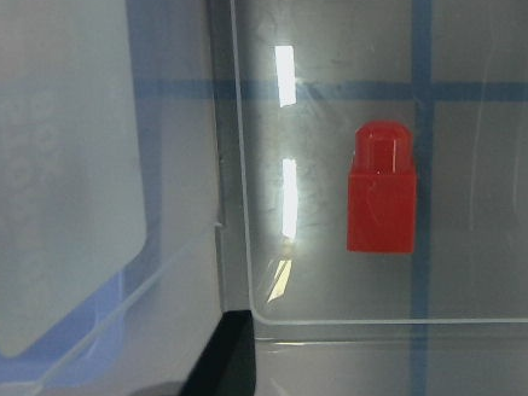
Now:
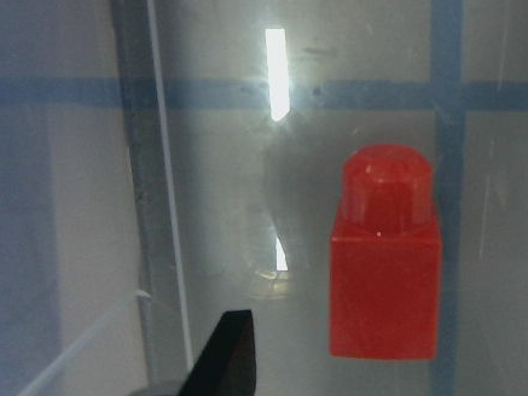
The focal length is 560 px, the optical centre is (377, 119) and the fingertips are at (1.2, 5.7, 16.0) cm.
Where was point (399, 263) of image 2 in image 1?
[391, 191]
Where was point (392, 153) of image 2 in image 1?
[387, 125]
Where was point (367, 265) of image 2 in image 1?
[372, 191]
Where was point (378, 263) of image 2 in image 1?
[378, 191]
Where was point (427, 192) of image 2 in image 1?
[409, 149]
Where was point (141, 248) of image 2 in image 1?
[220, 193]
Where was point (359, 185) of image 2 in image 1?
[366, 143]
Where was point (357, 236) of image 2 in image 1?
[365, 173]
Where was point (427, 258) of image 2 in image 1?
[407, 188]
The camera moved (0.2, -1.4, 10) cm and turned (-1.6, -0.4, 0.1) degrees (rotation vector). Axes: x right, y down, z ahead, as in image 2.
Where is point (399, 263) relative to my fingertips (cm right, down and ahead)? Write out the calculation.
Match in image 1: (391, 191)
Lens distortion: small
Without the rotation = (391, 191) rotated by (1.6, 0.4, -0.1) degrees = (395, 175)
Parallax in y = 175 - 263 = -88 px
Pixels from centre = 175 - 119 = 56 px
Depth = (focal length × move down - pixels from centre × move ahead) / parallax = (560 × (-1.4) - 56 × 10) / (-88) = (-784 - 560) / (-88) = -1344 / (-88) = 15.3 cm
Right of the camera = (x - centre x) × depth / focal length = (399 - 377) × 15.3 / 560 = 0.6 cm
Down from the camera = (y - centre y) × depth / focal length = (263 - 119) × 15.3 / 560 = 3.9 cm
Offset = (right, down, depth) - fingertips = (0.6, 3.9, 15.3) - (1.2, 5.7, 16.0) = (-0.6, -1.8, -0.7) cm
Between the fingers? no
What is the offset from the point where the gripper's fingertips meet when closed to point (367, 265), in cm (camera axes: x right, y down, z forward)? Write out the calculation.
Match in image 1: (372, 191)
Lens distortion: small
Without the rotation = (372, 191) rotated by (1.6, 0.4, -0.1) degrees = (376, 175)
Parallax in y = 175 - 265 = -90 px
Pixels from centre = 175 - 119 = 56 px
Depth = (focal length × move down - pixels from centre × move ahead) / parallax = (560 × (-1.4) - 56 × 10) / (-90) = (-784 - 560) / (-90) = -1344 / (-90) = 14.9 cm
Right of the camera = (x - centre x) × depth / focal length = (367 - 377) × 14.9 / 560 = -0.3 cm
Down from the camera = (y - centre y) × depth / focal length = (265 - 119) × 14.9 / 560 = 3.9 cm
Offset = (right, down, depth) - fingertips = (-0.3, 3.9, 14.9) - (1.2, 5.7, 16.0) = (-1.5, -1.8, -1.1) cm
Between the fingers? no
